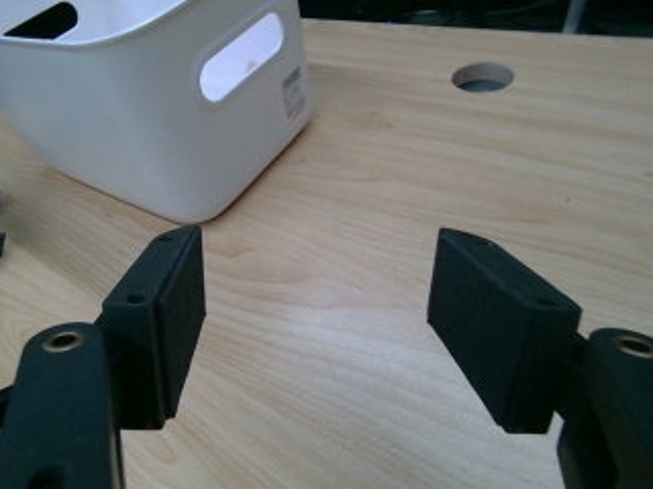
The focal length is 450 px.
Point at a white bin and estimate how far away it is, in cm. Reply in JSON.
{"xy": [156, 102], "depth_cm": 24.5}
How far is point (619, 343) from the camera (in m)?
0.068
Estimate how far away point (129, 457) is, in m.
0.230
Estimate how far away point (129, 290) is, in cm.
7.6
